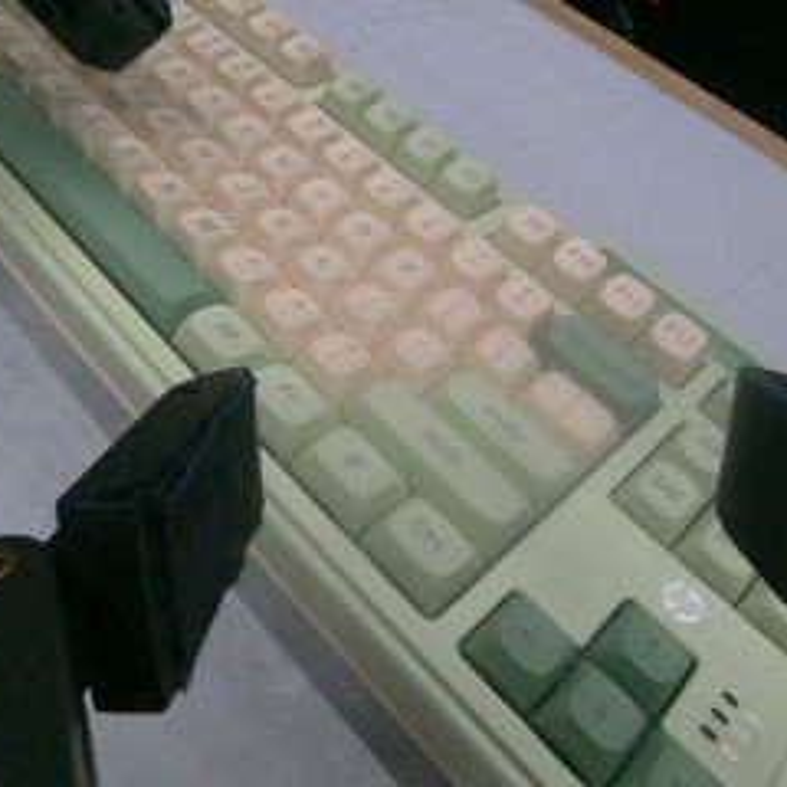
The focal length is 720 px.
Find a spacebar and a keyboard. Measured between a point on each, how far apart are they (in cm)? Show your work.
Spacebar: pixel (142, 267), depth ≈ 18.1 cm
Keyboard: pixel (234, 218), depth ≈ 20.6 cm
Difference in the image plane ≈ 2.5 cm
Depth difference = 20.6 − 18.1 = 2.5 cm
Total distance = √(difference in the image plane² + depth difference²) = √(2.5² + 2.5²) = 3.5 cm
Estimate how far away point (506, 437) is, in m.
0.174
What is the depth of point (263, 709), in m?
0.148
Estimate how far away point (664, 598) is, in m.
0.163
